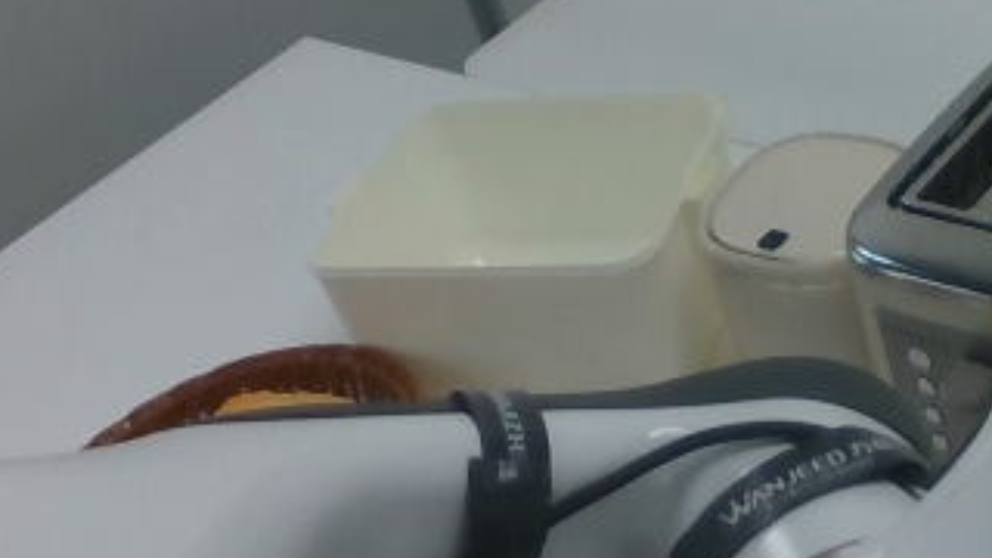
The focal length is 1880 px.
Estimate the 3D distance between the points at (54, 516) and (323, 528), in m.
0.086
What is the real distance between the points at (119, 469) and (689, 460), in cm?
17.4
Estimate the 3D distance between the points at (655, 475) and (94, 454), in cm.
16.8
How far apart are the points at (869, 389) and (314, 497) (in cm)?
18.3
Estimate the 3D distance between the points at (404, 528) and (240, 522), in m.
0.079
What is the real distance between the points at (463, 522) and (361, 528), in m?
0.034
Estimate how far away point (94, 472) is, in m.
0.442
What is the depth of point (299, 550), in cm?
47.4
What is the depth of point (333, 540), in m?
0.497
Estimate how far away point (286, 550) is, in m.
0.468
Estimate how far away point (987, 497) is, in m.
0.490
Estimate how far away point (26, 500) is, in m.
0.419
